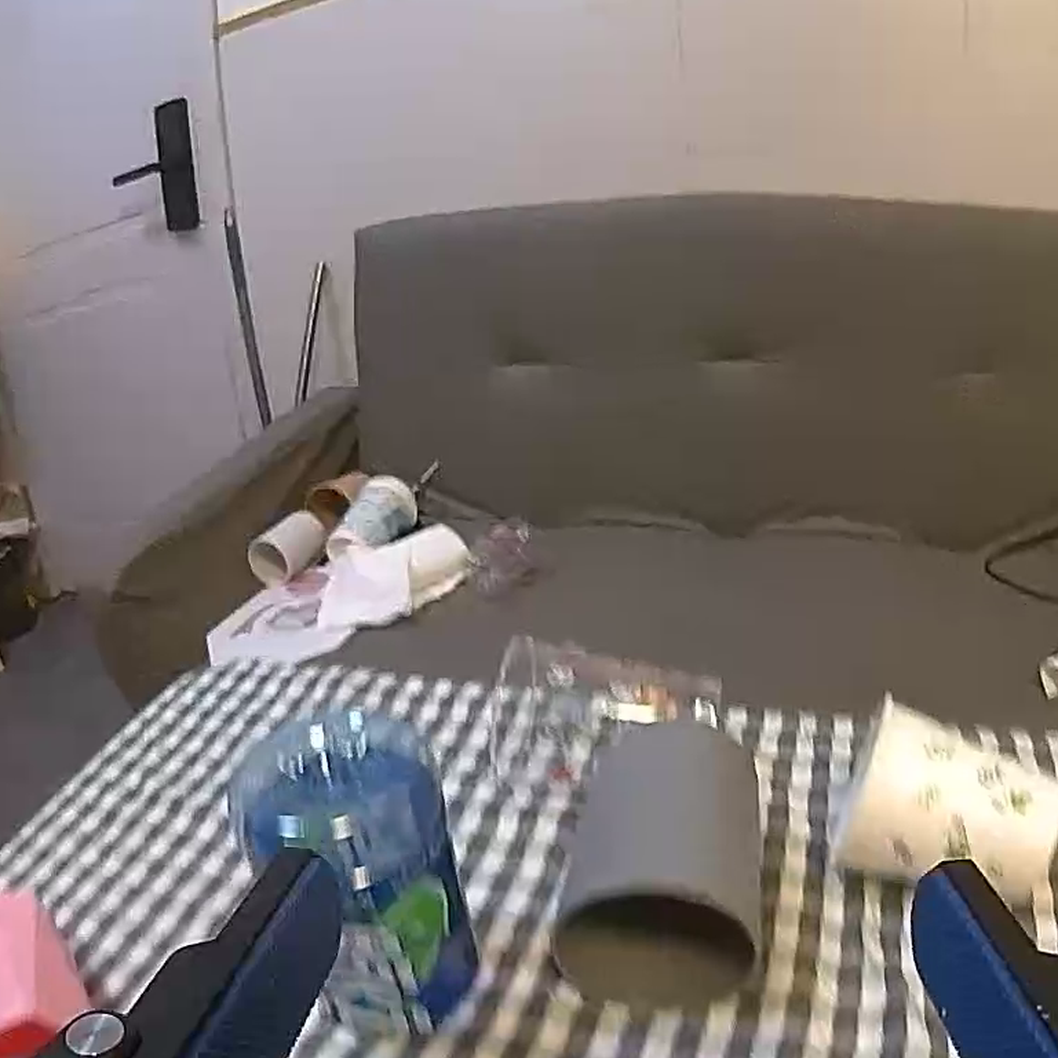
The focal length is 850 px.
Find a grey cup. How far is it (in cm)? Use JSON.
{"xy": [663, 843], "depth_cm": 27.5}
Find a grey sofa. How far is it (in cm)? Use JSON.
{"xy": [768, 426], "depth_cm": 108.0}
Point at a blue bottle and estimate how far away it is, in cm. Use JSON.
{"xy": [368, 852], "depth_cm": 24.0}
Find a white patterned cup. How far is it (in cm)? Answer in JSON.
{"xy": [953, 795], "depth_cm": 29.7}
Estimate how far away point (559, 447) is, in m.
1.16
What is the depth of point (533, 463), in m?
1.18
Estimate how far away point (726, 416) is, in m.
1.09
